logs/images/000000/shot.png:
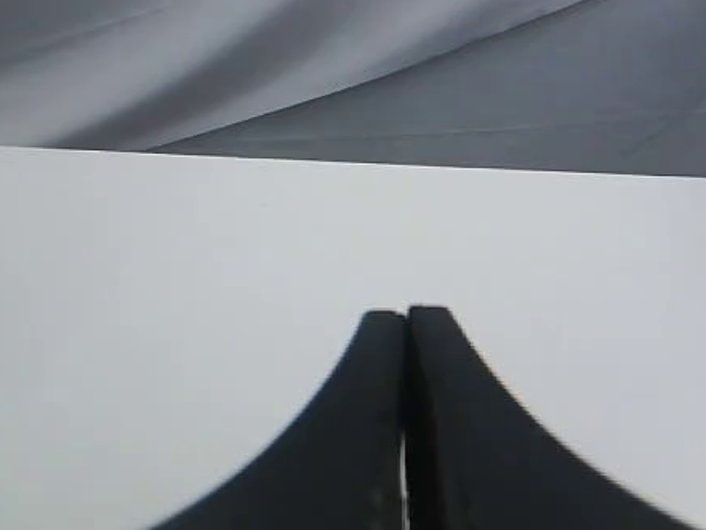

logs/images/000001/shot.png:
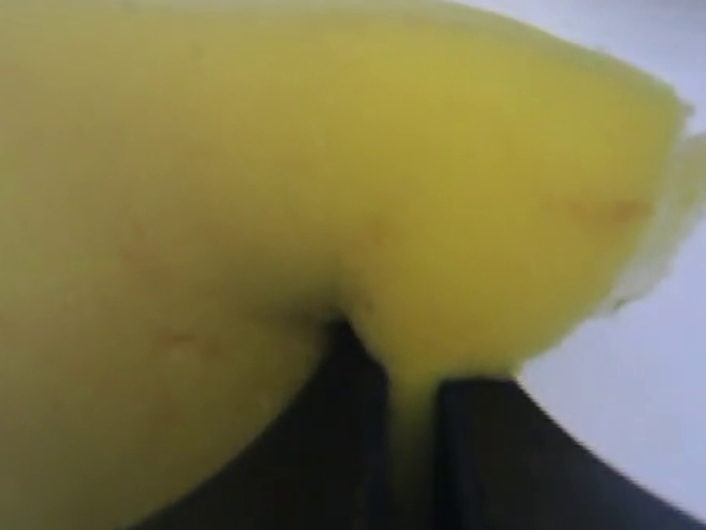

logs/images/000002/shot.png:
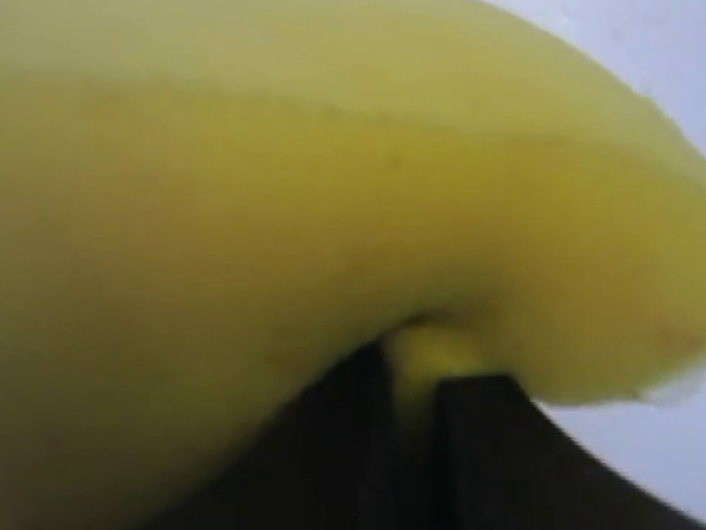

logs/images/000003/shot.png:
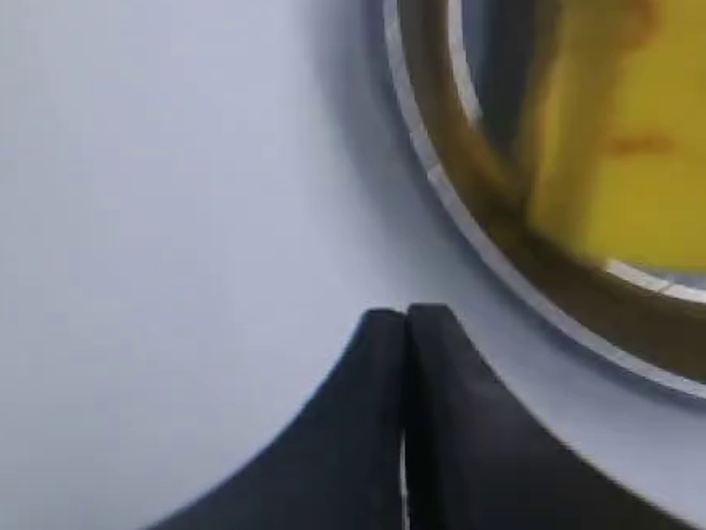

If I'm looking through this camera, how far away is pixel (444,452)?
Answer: 7.8cm
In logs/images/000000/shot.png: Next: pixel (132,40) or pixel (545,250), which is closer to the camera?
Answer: pixel (545,250)
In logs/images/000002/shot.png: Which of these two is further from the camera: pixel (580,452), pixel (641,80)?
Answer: pixel (641,80)
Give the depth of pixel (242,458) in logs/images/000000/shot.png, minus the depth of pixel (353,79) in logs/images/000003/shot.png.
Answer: 14.9cm
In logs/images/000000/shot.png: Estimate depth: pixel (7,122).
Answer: 111.0cm
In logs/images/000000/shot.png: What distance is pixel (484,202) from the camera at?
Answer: 61.6cm
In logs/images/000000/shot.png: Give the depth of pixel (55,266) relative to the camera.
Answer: 53.4cm
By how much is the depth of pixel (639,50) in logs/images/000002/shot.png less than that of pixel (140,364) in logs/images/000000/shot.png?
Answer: 31.8cm
